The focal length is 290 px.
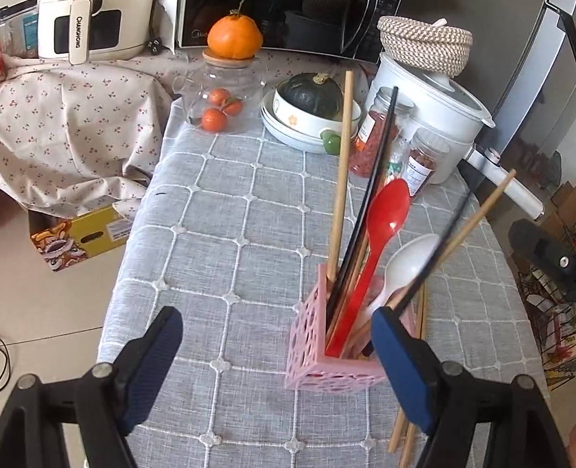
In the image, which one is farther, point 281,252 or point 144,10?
point 144,10

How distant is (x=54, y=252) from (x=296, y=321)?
556mm

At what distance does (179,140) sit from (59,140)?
0.240 meters

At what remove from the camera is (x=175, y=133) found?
0.436 meters

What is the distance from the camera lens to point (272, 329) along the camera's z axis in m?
0.265

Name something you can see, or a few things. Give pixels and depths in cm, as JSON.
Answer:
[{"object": "white spoon", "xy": [405, 264], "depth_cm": 19.4}, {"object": "red spoon", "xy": [384, 232], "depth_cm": 18.1}, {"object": "grey checked tablecloth", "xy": [218, 232], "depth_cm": 31.9}, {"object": "pink perforated utensil holder", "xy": [337, 365], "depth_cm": 15.8}]

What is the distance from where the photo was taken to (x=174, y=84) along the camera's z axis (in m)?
0.444

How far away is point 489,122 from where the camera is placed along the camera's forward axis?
0.359m

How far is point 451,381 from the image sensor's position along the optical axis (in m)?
0.067

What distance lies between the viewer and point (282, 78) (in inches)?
21.43

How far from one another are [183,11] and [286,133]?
27.0cm

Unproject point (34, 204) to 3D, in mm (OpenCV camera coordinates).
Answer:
(-501, -61, 405)

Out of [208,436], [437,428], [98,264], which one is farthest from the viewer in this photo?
[98,264]

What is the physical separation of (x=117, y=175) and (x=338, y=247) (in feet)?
1.705

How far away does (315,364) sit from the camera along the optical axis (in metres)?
0.156

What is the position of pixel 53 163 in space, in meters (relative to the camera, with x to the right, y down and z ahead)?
(-0.437, -0.135, 0.393)

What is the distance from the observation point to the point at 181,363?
8.73 inches

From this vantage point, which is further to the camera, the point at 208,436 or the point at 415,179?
the point at 415,179
